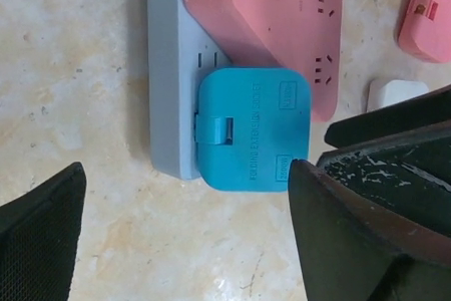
Query: Looking from the camera, should the label 'the blue extension socket at (x=255, y=114) is on the left of the pink adapter at (x=440, y=1)' be rejected?
Result: no
Query: To swap the blue extension socket at (x=255, y=114) and the pink adapter at (x=440, y=1), which way should someone at the camera slide the pink adapter at (x=440, y=1), left or right?
Result: left
Query: If this image were a map with north pointing up, which of the pink adapter at (x=440, y=1) or the blue extension socket at (x=255, y=114) would lie further north?
Result: the pink adapter
